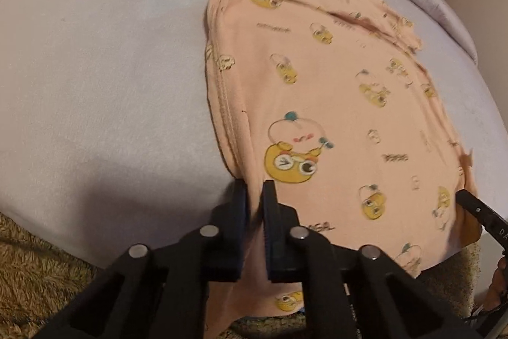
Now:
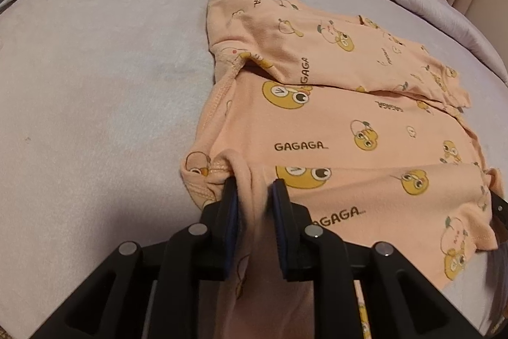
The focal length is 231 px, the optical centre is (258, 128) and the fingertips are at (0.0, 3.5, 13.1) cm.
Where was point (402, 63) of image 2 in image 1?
[359, 4]
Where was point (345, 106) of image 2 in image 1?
[307, 15]
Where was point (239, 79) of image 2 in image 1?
out of view
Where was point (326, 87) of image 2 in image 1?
[293, 1]
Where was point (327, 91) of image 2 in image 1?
[294, 5]
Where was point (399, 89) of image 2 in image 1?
[352, 16]
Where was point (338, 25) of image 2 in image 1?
out of view
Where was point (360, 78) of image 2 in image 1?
[320, 3]
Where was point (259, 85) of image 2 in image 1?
out of view
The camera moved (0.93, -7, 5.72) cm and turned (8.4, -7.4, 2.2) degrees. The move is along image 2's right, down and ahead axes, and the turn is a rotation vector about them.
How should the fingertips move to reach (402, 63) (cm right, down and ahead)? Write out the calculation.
Same point in image 1: (359, 4)
Lens distortion: too large to triangulate
Estimated depth ≈ 23.4 cm
Right of the camera ≈ 17.5 cm
Down from the camera ≈ -7.9 cm
Offset = (right, down, depth) − fingertips = (17.5, -7.9, 23.4) − (0.0, 3.5, 13.1) = (17.5, -11.4, 10.3) cm
Between the fingers? no
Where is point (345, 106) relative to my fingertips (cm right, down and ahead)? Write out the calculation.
Same point in image 1: (307, 15)
Lens distortion: too large to triangulate
Estimated depth ≈ 16.4 cm
Right of the camera ≈ 6.6 cm
Down from the camera ≈ -1.7 cm
Offset = (right, down, depth) − fingertips = (6.6, -1.7, 16.4) − (0.0, 3.5, 13.1) = (6.6, -5.2, 3.3) cm
Between the fingers? no
